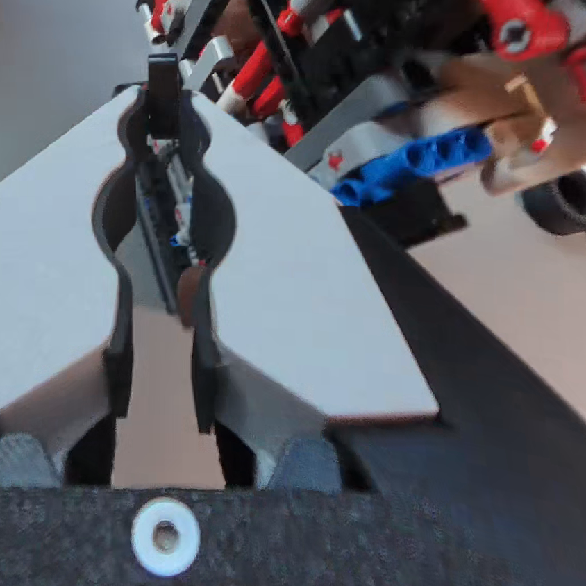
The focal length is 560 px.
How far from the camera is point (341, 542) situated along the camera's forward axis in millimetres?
59

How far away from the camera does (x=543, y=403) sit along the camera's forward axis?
7.8 centimetres

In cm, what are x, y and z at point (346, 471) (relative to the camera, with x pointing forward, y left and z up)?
(7.0, -0.5, -1.8)

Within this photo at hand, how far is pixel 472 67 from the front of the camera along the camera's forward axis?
11.5 centimetres

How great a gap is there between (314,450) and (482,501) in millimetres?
17

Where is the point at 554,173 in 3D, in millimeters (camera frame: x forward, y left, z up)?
(125, -52, 26)

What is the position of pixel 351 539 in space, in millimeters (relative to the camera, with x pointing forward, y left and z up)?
(59, -4, -20)

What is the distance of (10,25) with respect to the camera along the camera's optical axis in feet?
0.858

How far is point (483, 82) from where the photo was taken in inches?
4.53

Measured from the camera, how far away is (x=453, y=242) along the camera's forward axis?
365mm

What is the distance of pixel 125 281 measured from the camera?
7.9cm

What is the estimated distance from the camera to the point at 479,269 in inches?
14.51

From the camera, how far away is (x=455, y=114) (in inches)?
4.42
